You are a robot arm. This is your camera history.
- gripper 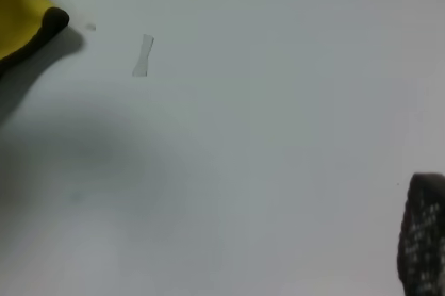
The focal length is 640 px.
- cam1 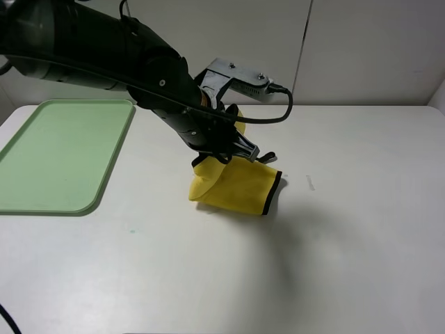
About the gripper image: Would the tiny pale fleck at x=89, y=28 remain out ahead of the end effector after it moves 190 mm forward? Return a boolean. True
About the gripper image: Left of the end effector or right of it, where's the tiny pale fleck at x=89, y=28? left
